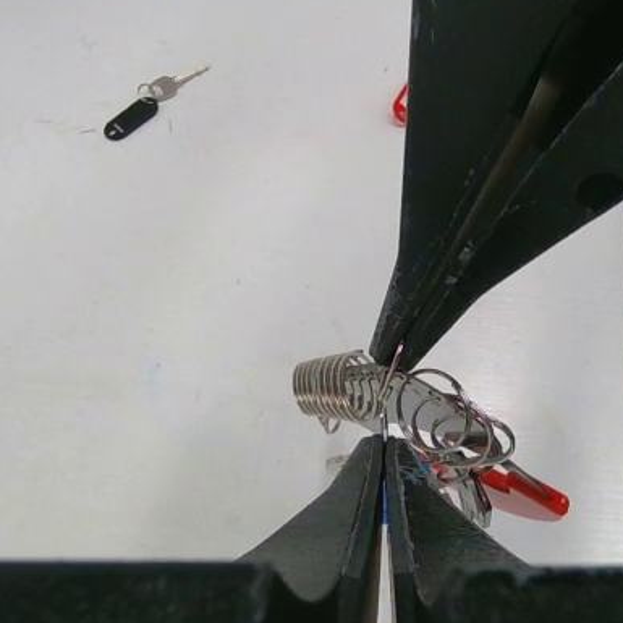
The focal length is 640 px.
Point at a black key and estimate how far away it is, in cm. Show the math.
Position in the image: (144, 109)
Edges: (107, 136), (155, 100)
Apparent span = √((155 − 107)² + (136 − 100)²) = 60 px
Actual span ≈ 4.7 cm
Depth = focal length × actual span / apparent span = 640 × 4.7 / 60 = 50.1 cm
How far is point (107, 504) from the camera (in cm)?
37.4
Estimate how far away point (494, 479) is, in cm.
19.4
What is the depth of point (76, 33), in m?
0.547
